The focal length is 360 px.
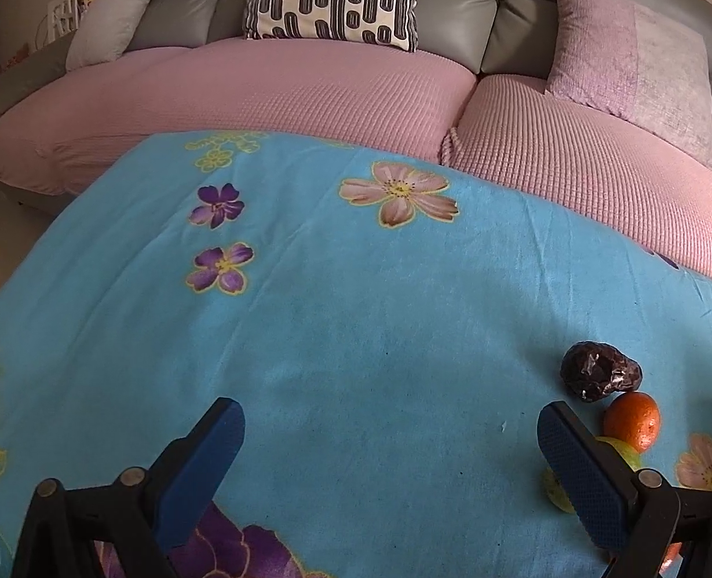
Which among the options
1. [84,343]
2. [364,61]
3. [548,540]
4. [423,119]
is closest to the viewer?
[548,540]

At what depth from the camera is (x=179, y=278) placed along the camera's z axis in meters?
0.202

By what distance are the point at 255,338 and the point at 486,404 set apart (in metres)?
0.123

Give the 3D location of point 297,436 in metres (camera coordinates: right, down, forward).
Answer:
(-0.027, 0.066, 0.150)

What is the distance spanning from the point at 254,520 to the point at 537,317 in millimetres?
189

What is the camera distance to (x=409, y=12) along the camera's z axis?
22.05 inches

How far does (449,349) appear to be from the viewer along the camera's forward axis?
18.2cm

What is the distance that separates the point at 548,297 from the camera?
0.676 ft

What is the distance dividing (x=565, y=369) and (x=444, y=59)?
2.393 ft

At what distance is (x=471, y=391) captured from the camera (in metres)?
0.167

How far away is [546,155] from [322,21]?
52.9cm

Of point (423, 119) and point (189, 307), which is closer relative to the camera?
point (189, 307)

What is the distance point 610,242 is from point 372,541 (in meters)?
0.283

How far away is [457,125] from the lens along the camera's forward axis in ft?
1.554

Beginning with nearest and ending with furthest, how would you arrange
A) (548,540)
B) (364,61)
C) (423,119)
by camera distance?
(548,540)
(423,119)
(364,61)

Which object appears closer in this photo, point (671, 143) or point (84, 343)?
point (84, 343)

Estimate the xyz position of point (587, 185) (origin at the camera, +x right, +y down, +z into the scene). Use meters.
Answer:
(0.246, -0.114, 0.313)

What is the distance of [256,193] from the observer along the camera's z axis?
254mm

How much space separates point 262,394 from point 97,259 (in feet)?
0.541

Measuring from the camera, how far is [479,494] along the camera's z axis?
134 mm

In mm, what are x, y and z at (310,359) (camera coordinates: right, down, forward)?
(-23, 35, 175)

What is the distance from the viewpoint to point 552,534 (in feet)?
0.384

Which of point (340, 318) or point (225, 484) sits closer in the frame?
point (225, 484)
